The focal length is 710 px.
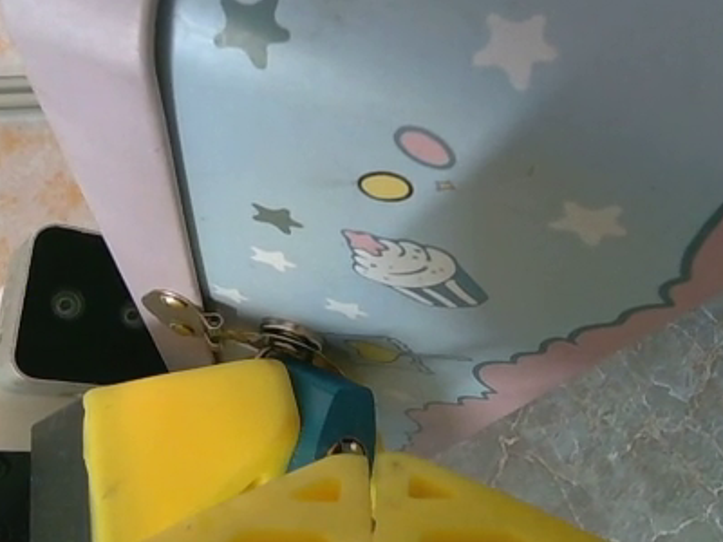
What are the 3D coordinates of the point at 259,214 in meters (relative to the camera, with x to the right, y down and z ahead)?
(-0.013, -0.007, 0.091)

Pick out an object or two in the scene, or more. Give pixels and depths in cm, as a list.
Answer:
- pastel tin [516,120]: 6.4 cm

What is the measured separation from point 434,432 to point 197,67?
0.344 feet

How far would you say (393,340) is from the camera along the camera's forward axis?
0.114 m

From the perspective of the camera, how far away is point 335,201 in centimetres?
8.2

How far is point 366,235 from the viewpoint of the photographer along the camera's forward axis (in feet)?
0.284

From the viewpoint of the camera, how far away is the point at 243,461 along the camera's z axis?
0.362ft

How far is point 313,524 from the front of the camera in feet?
0.242

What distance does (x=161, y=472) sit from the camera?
112mm

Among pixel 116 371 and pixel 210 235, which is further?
pixel 116 371

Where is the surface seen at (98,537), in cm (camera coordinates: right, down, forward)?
(-4.0, 4.0, 11.0)

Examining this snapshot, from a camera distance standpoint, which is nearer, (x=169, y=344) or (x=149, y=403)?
(x=149, y=403)

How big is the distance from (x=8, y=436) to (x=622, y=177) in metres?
0.170

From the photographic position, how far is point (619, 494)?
0.232m

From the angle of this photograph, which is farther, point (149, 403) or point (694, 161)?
point (149, 403)

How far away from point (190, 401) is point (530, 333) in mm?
57

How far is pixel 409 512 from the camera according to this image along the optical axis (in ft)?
0.248

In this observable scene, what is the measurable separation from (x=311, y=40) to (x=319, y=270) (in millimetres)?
41
